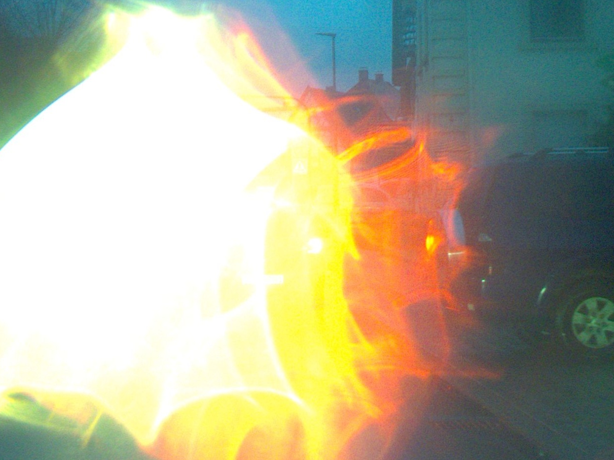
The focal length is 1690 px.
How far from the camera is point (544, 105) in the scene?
111 ft

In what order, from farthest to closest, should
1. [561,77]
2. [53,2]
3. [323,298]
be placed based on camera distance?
1. [53,2]
2. [561,77]
3. [323,298]

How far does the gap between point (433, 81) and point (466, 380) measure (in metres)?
26.8

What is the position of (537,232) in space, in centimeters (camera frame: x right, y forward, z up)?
(199, 1459, -2)

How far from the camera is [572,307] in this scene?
1460 centimetres

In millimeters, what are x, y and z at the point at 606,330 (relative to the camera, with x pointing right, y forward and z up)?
(2589, 14569, -866)

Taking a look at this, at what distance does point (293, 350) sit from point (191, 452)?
1140 cm

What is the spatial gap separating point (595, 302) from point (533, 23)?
20017mm

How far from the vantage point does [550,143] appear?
112 ft

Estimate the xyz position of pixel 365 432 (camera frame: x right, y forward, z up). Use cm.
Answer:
(37, 1081, -129)

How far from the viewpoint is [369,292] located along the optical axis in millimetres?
21033

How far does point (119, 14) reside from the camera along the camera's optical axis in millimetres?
66084

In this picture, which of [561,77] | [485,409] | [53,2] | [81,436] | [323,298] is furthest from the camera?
[53,2]

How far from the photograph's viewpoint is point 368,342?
836 inches

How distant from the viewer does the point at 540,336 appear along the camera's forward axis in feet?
52.7

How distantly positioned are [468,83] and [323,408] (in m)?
14.1

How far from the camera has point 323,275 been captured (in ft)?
69.5

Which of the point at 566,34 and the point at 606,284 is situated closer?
the point at 606,284

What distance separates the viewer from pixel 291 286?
2115cm

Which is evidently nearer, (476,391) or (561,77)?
(476,391)

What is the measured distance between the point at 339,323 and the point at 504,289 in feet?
22.7

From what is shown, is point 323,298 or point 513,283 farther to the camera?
point 323,298

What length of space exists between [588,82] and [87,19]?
1345 inches
